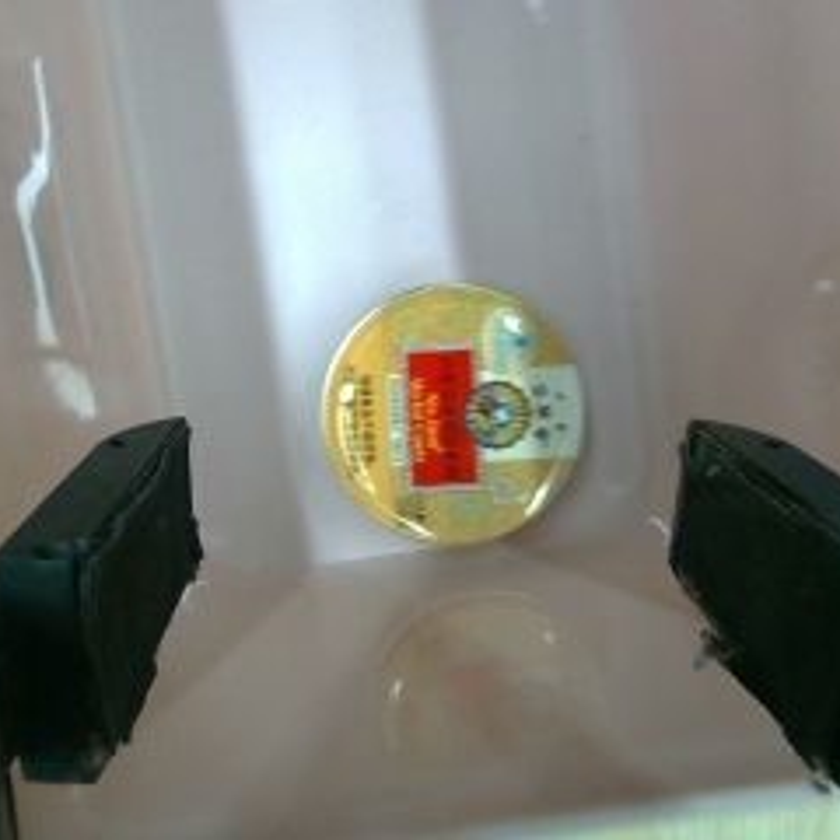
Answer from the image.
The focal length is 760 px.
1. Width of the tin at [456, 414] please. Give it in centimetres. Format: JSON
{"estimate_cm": 6.9}
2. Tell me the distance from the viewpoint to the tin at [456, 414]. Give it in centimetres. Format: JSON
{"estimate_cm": 20.3}
